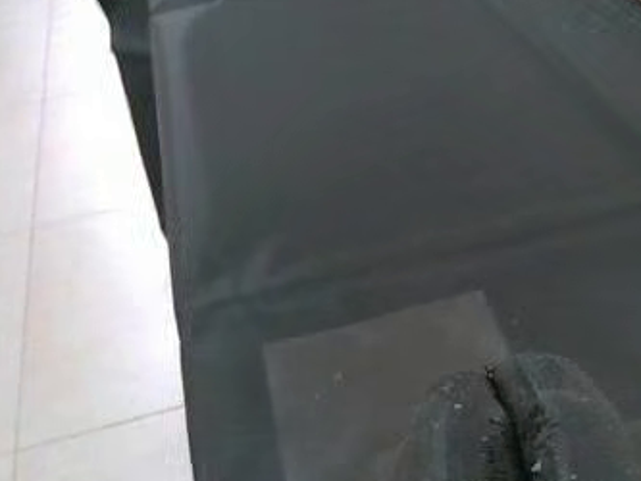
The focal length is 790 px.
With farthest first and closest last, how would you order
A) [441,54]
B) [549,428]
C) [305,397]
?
1. [441,54]
2. [305,397]
3. [549,428]

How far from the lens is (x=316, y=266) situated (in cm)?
22.3

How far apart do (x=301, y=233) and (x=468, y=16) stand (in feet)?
0.468

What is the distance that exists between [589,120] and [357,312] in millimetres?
107

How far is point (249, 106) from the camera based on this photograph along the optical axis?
0.289 m

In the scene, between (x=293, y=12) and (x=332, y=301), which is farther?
(x=293, y=12)

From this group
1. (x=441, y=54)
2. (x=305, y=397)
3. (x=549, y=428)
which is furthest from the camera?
(x=441, y=54)

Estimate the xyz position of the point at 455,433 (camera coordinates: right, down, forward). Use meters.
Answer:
(0.013, 0.019, 0.074)

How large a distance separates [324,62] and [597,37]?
10.6 centimetres

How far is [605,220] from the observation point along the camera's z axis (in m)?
0.214

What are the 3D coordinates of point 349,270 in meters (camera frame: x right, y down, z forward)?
(0.009, 0.008, 0.221)

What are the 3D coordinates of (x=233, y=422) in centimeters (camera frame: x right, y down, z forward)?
(-2.1, 4.5, 19.6)

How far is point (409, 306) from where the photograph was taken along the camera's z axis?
0.208 meters

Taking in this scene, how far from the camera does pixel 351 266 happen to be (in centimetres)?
22.1

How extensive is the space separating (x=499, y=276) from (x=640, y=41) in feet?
0.465

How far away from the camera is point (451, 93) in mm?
278

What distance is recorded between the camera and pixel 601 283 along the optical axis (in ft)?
0.641

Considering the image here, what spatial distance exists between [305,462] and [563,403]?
0.119 m

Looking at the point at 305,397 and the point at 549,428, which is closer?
the point at 549,428

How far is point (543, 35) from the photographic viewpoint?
301mm

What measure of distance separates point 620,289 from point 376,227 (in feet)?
0.238

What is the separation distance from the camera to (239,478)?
187 mm
